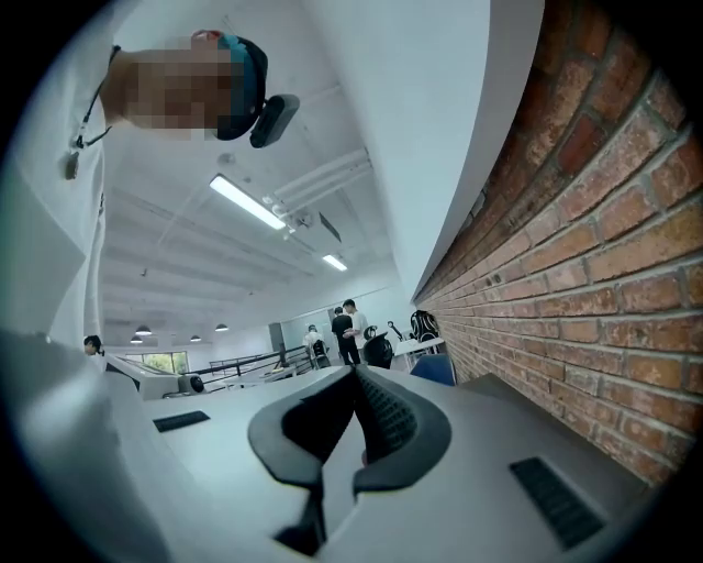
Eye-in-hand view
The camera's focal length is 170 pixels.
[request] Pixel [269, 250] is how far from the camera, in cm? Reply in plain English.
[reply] Along the camera's viewing axis, pixel [269, 250] is 363.8 centimeters out.
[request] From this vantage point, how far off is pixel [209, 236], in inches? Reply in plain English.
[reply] From the lens, pixel [209, 236] is about 99.2 inches away.
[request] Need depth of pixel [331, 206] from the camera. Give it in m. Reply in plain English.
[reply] The depth of pixel [331, 206] is 2.638 meters.
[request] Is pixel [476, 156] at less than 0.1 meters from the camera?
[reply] No.
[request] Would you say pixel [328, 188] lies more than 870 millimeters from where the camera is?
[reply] Yes.
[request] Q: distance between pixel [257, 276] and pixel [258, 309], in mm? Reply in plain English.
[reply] The 3D distance between pixel [257, 276] and pixel [258, 309] comes to 1192 millimeters.
